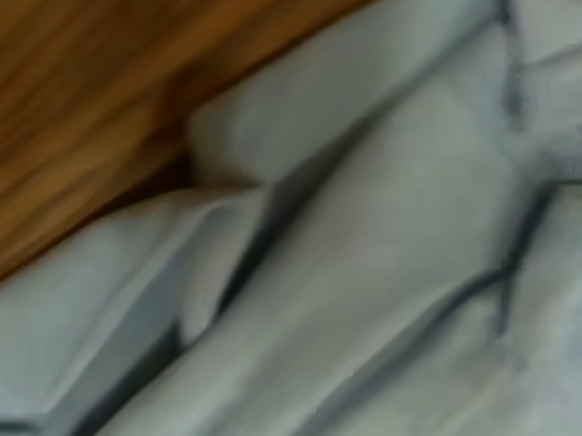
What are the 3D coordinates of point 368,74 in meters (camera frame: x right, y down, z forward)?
(0.017, -0.032, 0.173)

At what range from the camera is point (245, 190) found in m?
0.176

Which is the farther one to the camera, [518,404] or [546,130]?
[518,404]

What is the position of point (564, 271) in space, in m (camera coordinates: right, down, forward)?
(0.064, 0.013, 0.187)

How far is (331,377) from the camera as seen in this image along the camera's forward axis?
194mm

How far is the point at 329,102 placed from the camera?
17.4 cm

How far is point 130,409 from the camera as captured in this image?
187 millimetres

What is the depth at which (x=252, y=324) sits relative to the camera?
0.187 m

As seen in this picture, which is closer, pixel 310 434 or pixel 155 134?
pixel 155 134

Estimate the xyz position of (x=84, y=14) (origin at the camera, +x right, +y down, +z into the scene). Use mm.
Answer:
(-44, -43, 157)

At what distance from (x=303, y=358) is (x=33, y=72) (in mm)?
97

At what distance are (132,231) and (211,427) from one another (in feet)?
0.181

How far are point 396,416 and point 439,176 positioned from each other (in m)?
0.065

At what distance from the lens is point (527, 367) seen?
0.203m

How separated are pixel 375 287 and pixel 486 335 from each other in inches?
1.24

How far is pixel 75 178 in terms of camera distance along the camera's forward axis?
0.172m

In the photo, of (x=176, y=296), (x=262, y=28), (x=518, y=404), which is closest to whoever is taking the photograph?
(x=262, y=28)

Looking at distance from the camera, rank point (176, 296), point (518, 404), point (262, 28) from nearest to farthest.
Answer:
point (262, 28)
point (176, 296)
point (518, 404)

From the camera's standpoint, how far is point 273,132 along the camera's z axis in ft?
0.574

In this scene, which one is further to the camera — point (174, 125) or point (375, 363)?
point (375, 363)

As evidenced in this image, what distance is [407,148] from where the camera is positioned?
182 mm

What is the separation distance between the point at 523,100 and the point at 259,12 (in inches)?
2.50

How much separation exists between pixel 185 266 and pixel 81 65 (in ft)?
0.177
